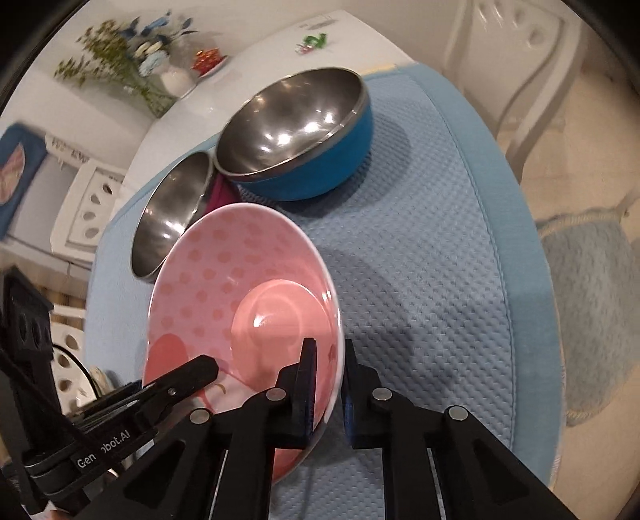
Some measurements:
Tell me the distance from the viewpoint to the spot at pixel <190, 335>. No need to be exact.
Around 16 cm.
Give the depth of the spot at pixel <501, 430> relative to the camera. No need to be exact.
Around 10 cm.
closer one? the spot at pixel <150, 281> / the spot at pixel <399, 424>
The spot at pixel <399, 424>.
